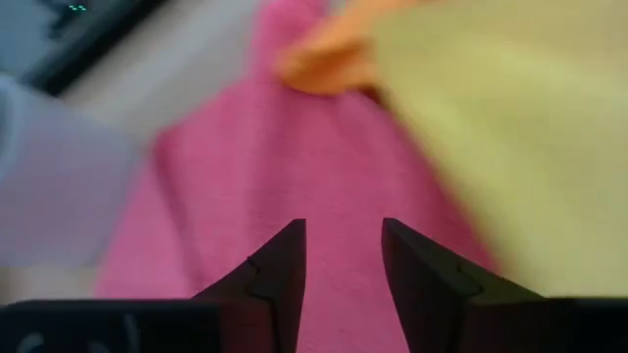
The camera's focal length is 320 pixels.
### Which side of the fingers is the yellow towel seen at (502, 70) on, and how far over?
A) left by 64 millimeters
B) right by 64 millimeters
B) right by 64 millimeters

### Give the lateral move that would center the gripper on the pink towel seen at (280, 155).
A) left by 29 millimeters
B) right by 29 millimeters
A) left by 29 millimeters

### What is the depth value of the yellow towel seen at (502, 70)?
A) 27 millimeters
B) 45 millimeters
C) 75 millimeters
D) 125 millimeters
D) 125 millimeters

### What's the forward offset of the pink towel seen at (280, 155) from the fingertips along the tool axis?
A) 62 millimeters
B) 35 millimeters
A) 62 millimeters

